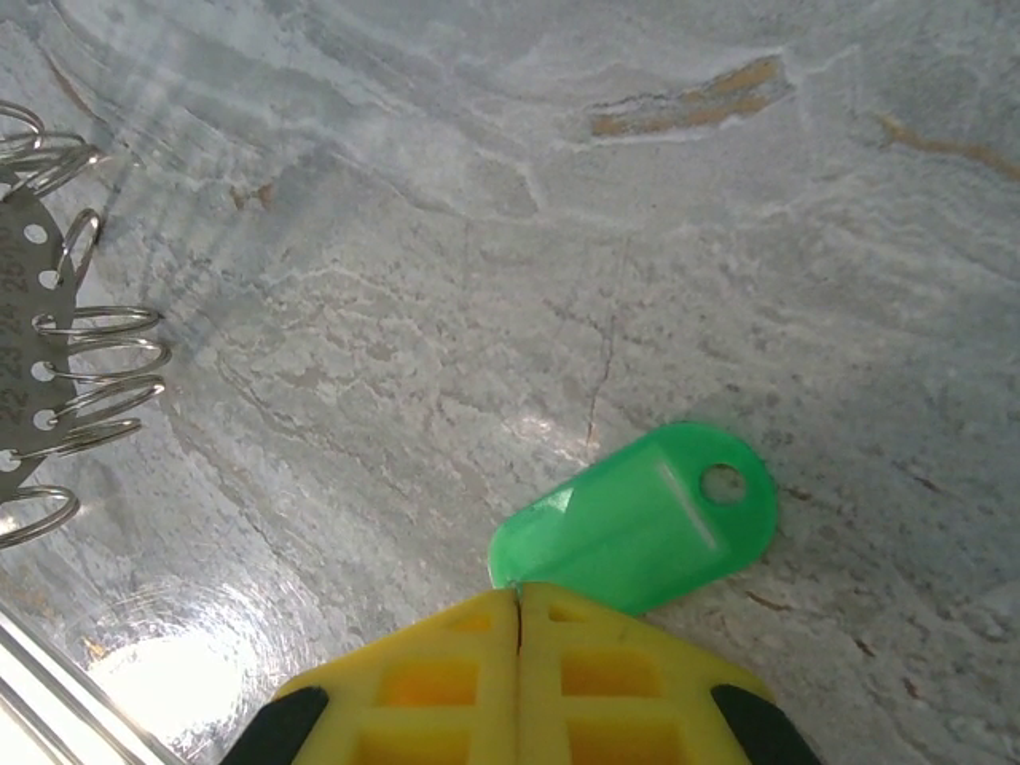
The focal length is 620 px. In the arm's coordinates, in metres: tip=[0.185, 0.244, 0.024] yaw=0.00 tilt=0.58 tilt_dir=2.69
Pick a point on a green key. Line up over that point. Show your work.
Green key: pixel (638, 518)
Spot straight below the gripper: (552, 586)
Gap right in the image ≈ 0.016 m
Gap up in the image ≈ 0.016 m
Image right, in the arm's axes = (cos(yaw), sin(yaw)) = (cos(0.00), sin(0.00)) = (1.000, 0.000)
Image up, in the arm's axes = (-sin(yaw), cos(yaw)) = (0.000, 1.000)
Move = gap right * image right + gap up * image up = 0.016 * (1.000, 0.000) + 0.016 * (0.000, 1.000) = (0.016, 0.016) m
New position = tip + move = (0.185, 0.244) + (0.016, 0.016) = (0.201, 0.260) m
Length of the move = sqrt(0.016^2 + 0.016^2) = 0.023 m
Lined up already (within 0.02 m)? 0.023 >= 0.02, so no
